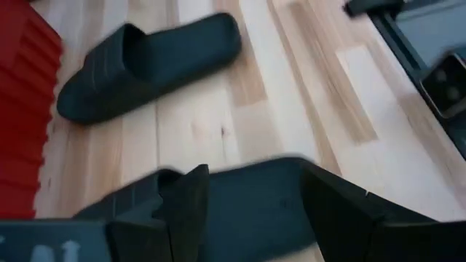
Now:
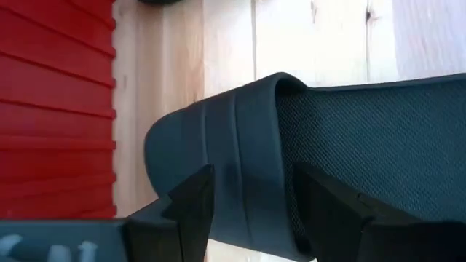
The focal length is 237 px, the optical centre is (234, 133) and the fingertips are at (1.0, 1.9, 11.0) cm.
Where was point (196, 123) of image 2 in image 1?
[109, 207]
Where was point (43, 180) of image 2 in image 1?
out of view
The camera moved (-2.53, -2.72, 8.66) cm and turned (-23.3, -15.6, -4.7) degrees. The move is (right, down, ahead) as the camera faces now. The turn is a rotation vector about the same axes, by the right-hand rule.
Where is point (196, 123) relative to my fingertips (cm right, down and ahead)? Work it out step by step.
In image 1: (109, 207)
Lens distortion: small
Corrected for the turn = (109, 207) rotated by (23.3, 15.6, 4.7) degrees = (185, 99)
Shift in y = 99 - 123 = -24 px
Pixels from centre = 99 - 133 = -34 px
Depth = (focal length × move down - pixels from centre × move ahead) / shift = (237 × (-2.72) - (-34) × 8.66) / (-24) = (-644.64 - (-294.44)) / (-24) = -350.2 / (-24) = 14.6 cm
Right of the camera = (x - centre x) × depth / focal length = (196 - 234) × 14.6 / 237 = -2.3 cm
Down from the camera = (y - centre y) × depth / focal length = (123 - 133) × 14.6 / 237 = -0.6 cm
Offset = (right, down, depth) - fingertips = (-2.3, -0.6, 14.6) - (1.0, 1.9, 11.0) = (-3.3, -2.5, 3.6) cm
If I closed now, would that point be between the fingertips? no
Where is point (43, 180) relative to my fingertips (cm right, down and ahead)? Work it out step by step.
In image 1: out of view, so can't triangulate
Depth by eye ≈ 16.8 cm
Right of the camera ≈ -13.8 cm
Down from the camera ≈ 3.3 cm
Offset = (right, down, depth) - fingertips = (-13.8, 3.3, 16.8) - (1.0, 1.9, 11.0) = (-14.8, 1.4, 5.8) cm
If I closed now, would that point be between the fingertips? no
